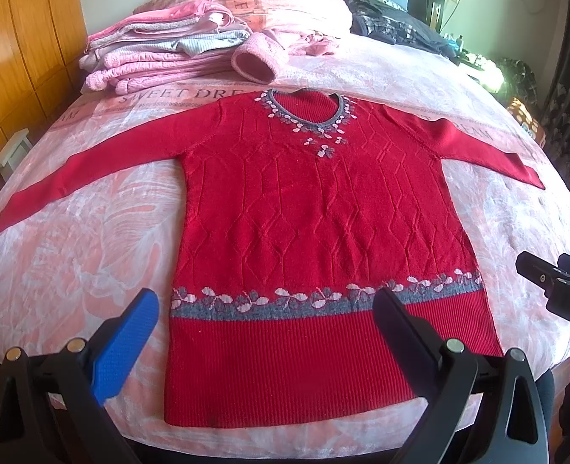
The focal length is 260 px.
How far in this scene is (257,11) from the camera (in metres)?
0.653

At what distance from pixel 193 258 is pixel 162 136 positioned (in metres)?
0.259

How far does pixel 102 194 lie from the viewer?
32.1 cm

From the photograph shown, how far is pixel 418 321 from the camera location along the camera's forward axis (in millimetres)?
84

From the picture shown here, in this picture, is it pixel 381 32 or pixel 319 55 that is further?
pixel 381 32

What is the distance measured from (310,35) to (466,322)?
989mm

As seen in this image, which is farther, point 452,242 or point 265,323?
point 452,242

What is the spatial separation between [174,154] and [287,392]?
1.195ft

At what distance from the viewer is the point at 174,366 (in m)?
0.207

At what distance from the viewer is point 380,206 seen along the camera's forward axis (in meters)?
0.339

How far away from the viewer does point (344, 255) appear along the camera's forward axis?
295 mm

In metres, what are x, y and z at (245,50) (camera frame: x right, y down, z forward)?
(-0.080, -0.400, 0.470)

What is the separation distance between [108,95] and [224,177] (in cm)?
52.0

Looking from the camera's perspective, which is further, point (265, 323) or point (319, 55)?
point (319, 55)

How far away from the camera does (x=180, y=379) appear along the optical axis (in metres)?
0.201

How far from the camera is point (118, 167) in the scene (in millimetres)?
354

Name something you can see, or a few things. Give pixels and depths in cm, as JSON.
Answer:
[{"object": "red sweater", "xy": [316, 212], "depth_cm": 32.5}]

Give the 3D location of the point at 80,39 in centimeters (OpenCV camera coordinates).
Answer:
(-162.0, -154.3, 115.3)
